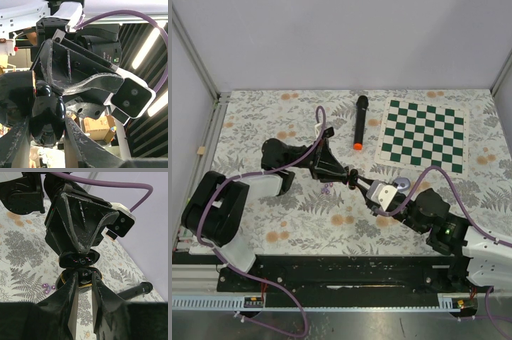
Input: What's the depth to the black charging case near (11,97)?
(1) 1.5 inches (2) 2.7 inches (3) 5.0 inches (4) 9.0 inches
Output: 3
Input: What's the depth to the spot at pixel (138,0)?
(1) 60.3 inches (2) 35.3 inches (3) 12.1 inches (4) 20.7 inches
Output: 2
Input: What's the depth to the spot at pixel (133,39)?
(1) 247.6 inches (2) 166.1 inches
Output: 2
